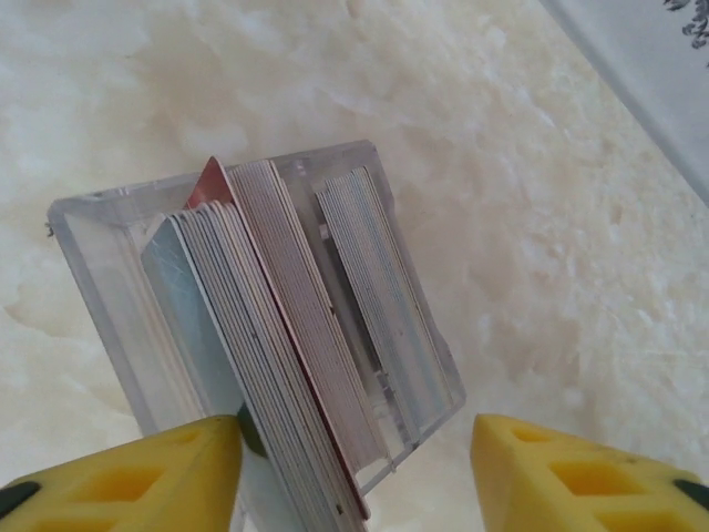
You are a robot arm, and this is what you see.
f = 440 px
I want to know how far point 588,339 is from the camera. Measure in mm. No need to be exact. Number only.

270

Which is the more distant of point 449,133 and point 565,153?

point 565,153

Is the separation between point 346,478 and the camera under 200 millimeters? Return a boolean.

True

